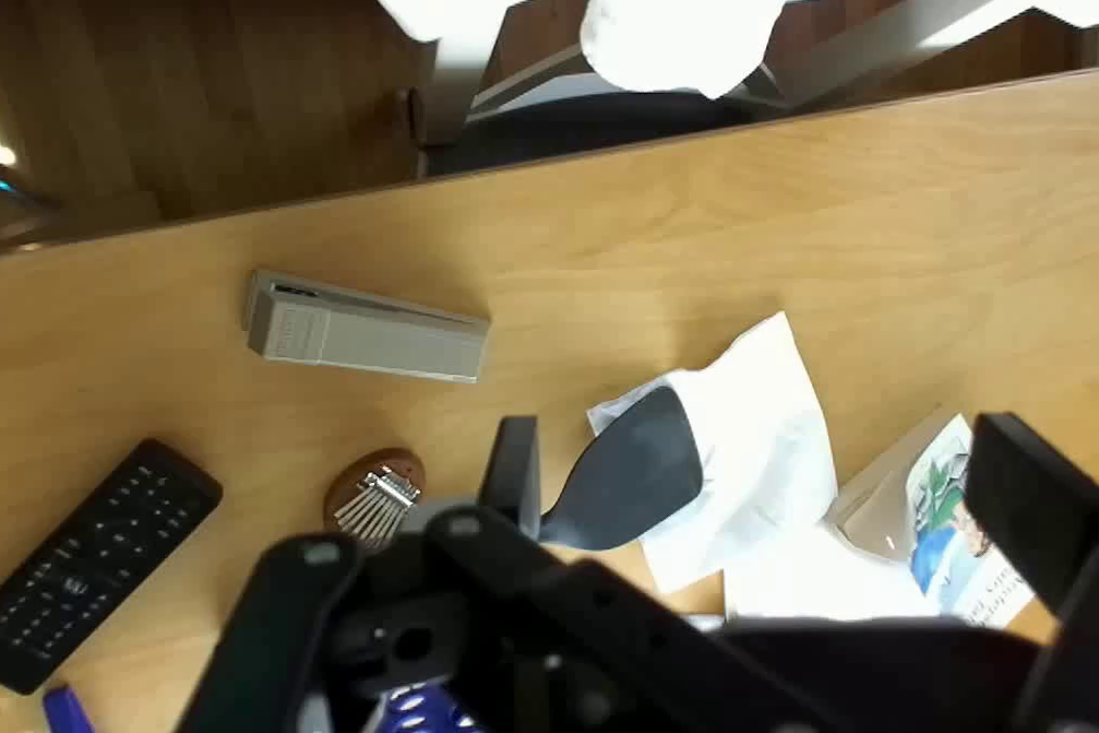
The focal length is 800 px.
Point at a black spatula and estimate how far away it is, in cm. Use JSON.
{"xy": [636, 476], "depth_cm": 55.0}
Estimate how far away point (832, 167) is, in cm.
54.9
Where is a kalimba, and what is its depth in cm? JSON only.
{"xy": [379, 495], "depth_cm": 49.7}
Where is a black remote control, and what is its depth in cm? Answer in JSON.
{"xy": [83, 565], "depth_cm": 45.0}
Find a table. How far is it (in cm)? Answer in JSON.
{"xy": [623, 248], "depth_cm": 52.1}
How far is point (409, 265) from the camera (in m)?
0.484
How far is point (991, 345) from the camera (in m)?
0.631
